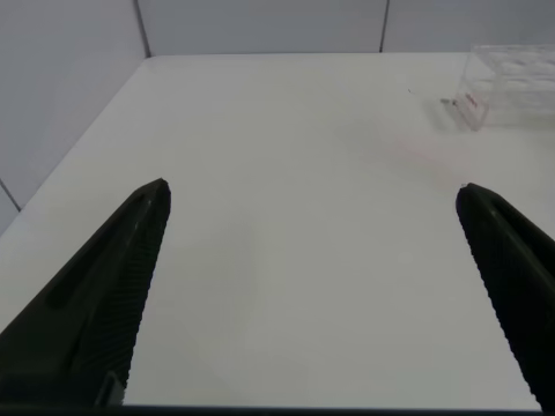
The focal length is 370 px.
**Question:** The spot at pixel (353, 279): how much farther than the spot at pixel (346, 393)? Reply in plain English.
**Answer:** The extra depth of the spot at pixel (353, 279) over the spot at pixel (346, 393) is 2.3 inches.

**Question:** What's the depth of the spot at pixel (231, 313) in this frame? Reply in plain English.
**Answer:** The camera sees the spot at pixel (231, 313) at a depth of 10.1 inches.

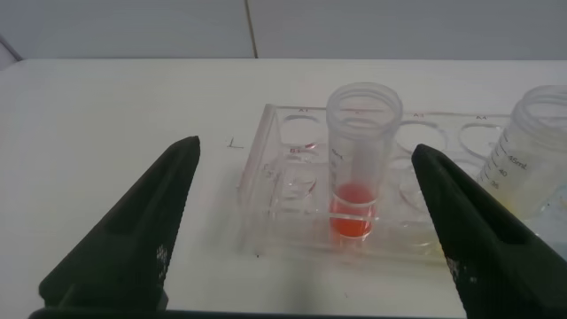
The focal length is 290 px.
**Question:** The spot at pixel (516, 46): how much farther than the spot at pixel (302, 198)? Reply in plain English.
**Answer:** The extra depth of the spot at pixel (516, 46) over the spot at pixel (302, 198) is 2.8 inches.

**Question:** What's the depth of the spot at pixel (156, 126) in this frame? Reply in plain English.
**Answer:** The camera sees the spot at pixel (156, 126) at a depth of 12.8 inches.

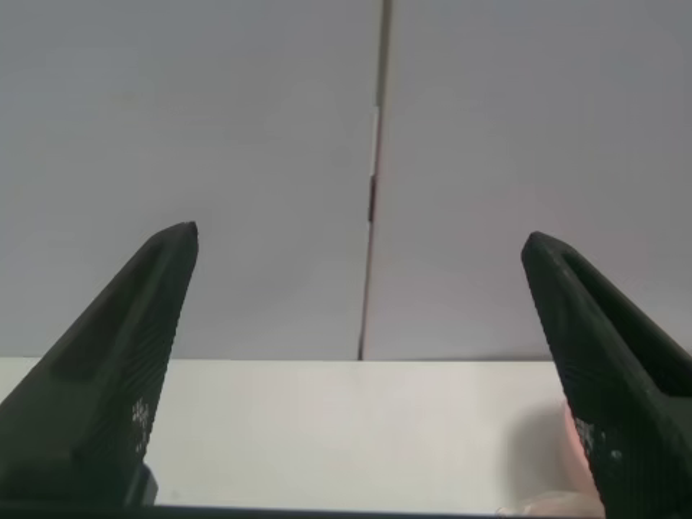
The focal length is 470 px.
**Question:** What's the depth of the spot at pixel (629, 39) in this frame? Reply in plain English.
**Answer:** The camera sees the spot at pixel (629, 39) at a depth of 11.2 inches.

